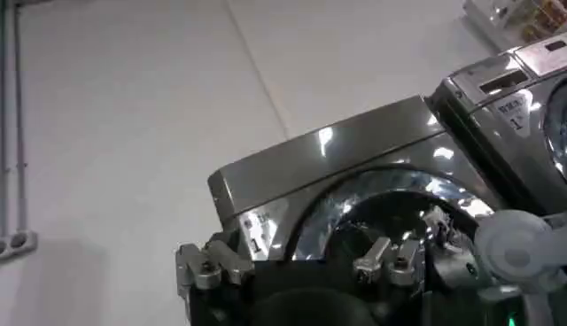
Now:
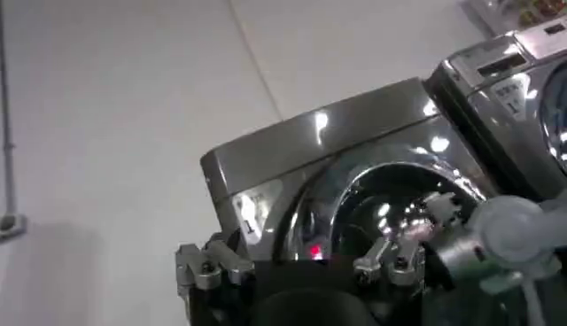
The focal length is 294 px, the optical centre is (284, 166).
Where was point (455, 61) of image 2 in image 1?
[458, 78]
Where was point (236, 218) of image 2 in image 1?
[243, 236]
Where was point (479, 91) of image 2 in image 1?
[482, 108]
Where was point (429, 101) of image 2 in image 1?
[432, 118]
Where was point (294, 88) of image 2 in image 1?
[299, 103]
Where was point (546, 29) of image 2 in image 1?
[547, 46]
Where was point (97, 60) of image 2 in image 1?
[107, 80]
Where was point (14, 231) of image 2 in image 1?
[25, 248]
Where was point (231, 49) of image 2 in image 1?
[237, 66]
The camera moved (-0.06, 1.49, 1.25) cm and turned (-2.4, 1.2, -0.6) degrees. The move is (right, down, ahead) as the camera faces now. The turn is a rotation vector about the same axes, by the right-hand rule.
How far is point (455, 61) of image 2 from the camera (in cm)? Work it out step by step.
Same point in image 1: (458, 78)
Lens distortion: small
With the camera's turn undone = (458, 78) rotated by (2.4, -1.2, 0.6) degrees = (453, 67)
Shift in y = 67 - 61 = 6 px, too small to triangulate
Depth by eye: about 83.8 cm
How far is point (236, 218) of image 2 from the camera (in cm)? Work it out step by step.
Same point in image 1: (243, 236)
Lens distortion: small
With the camera's turn undone = (243, 236) rotated by (2.4, -1.2, 0.6) degrees = (236, 223)
Shift in y = 223 - 218 = 5 px, too small to triangulate
Depth by eye: about 66.5 cm
